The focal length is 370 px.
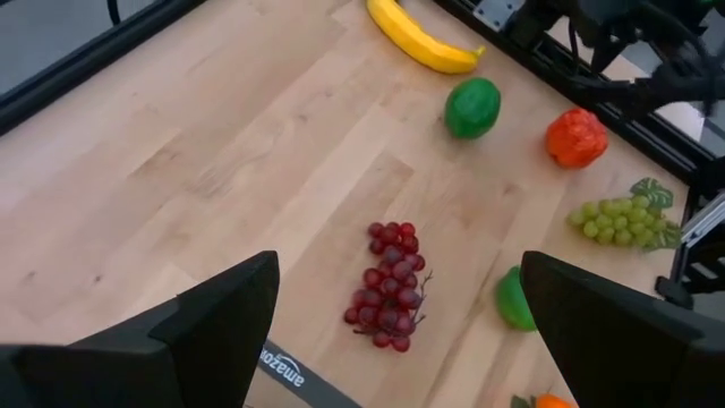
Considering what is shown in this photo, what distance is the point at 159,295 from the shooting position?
337 millimetres

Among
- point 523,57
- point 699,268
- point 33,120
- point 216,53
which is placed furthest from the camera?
point 699,268

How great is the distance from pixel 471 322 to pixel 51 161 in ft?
1.51

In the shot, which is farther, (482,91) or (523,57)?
(523,57)

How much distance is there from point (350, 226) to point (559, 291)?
0.33 meters

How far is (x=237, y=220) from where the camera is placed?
380 millimetres

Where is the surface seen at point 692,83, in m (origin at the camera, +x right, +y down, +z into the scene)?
(0.276, -0.105, 0.306)

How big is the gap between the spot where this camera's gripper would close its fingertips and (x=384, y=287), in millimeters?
250

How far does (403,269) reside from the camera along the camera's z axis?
356mm

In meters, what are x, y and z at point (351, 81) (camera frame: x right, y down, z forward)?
(-0.018, -0.166, 0.481)

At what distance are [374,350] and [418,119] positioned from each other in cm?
29.2

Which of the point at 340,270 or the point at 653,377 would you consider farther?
the point at 340,270

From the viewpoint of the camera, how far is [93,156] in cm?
36.6

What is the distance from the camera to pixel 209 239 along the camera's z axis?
0.37 m

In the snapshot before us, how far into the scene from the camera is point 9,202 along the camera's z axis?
333 mm

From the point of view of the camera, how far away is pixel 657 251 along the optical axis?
50.9 cm

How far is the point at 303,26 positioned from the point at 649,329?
52.1 cm

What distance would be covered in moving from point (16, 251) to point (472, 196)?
1.542 feet

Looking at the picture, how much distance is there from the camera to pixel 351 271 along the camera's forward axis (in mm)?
391

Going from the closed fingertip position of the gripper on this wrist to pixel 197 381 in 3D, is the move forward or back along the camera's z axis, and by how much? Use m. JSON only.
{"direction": "back", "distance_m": 0.043}

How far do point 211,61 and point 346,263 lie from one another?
0.29 m

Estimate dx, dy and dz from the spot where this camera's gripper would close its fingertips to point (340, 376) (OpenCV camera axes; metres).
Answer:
(-0.034, 0.143, 0.241)

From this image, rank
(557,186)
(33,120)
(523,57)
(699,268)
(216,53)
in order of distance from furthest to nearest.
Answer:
1. (699,268)
2. (523,57)
3. (557,186)
4. (216,53)
5. (33,120)

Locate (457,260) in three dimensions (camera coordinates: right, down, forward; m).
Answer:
(0.107, 0.061, 0.427)

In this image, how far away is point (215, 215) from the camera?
1.234ft

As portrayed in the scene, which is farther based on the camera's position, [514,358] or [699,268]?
[699,268]

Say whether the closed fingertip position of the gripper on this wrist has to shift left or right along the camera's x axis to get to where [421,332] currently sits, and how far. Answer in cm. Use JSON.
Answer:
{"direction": "right", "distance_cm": 4.9}
